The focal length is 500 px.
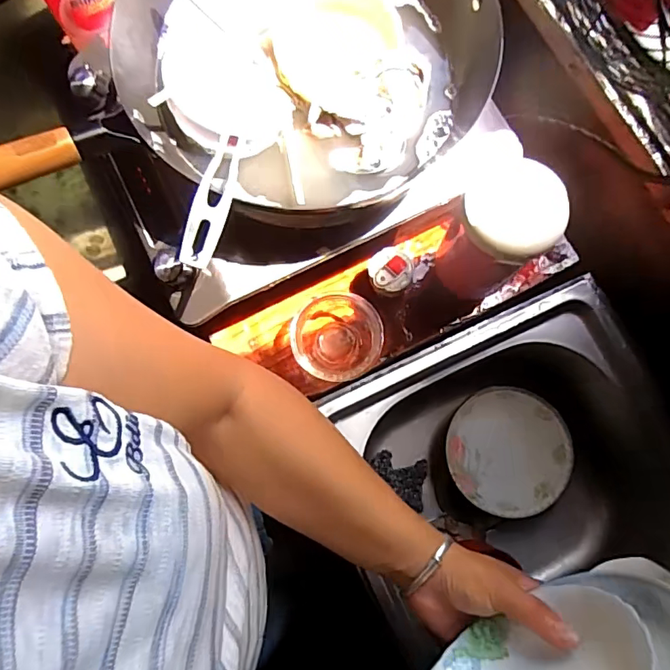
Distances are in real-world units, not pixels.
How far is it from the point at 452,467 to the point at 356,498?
1.075 feet

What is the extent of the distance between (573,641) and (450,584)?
8.1 cm

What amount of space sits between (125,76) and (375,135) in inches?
9.74

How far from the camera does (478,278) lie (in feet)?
1.638

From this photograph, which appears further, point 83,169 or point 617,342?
point 617,342

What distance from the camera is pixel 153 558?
0.695 ft

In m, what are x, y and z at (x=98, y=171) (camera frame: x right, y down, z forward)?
(-0.235, -0.162, 0.500)

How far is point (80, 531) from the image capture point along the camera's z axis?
18.8 centimetres

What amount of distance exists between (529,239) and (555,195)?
42 millimetres

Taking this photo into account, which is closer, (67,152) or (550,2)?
(67,152)

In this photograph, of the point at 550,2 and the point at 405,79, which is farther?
the point at 550,2

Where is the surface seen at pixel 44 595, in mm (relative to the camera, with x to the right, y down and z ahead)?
(-104, 93, 179)

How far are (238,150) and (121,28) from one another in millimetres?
156

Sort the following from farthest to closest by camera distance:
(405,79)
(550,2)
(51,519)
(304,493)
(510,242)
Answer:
1. (550,2)
2. (405,79)
3. (510,242)
4. (304,493)
5. (51,519)

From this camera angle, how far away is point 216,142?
0.448m

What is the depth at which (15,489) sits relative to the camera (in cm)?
16.9

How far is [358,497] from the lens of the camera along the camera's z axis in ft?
1.175

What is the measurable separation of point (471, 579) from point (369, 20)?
1.683 feet

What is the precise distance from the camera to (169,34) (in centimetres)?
50.7

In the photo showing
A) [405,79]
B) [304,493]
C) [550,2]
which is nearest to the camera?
[304,493]

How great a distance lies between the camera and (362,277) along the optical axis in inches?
22.47

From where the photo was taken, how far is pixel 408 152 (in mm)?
474

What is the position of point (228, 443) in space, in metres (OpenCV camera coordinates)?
(-0.074, 0.075, 0.346)
